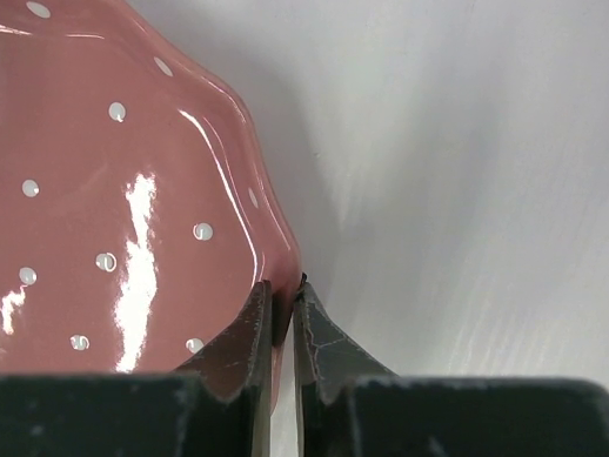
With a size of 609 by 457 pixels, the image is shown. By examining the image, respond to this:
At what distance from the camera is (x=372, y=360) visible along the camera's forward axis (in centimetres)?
8.5

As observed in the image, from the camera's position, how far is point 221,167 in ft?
0.493

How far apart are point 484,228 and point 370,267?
0.131 ft

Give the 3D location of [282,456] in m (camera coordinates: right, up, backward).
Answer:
(-0.005, -0.052, -0.104)

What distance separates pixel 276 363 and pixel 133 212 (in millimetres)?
96

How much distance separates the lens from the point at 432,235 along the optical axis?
15.7cm

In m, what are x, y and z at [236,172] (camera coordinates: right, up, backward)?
(-0.022, 0.018, -0.149)

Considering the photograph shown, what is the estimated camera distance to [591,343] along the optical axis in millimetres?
159

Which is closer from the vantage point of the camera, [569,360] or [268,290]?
[268,290]

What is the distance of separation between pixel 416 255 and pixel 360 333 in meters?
0.035

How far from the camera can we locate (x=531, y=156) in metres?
0.149

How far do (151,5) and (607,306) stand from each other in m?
0.182

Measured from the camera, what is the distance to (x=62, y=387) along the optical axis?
3.3 cm

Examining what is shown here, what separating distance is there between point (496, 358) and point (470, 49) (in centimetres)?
10.5

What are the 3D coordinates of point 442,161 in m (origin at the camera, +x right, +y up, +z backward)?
(0.045, 0.022, -0.152)

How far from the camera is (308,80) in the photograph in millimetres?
151

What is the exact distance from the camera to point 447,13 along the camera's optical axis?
14.4 centimetres

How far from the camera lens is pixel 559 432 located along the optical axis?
0.104 ft

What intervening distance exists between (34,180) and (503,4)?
164mm
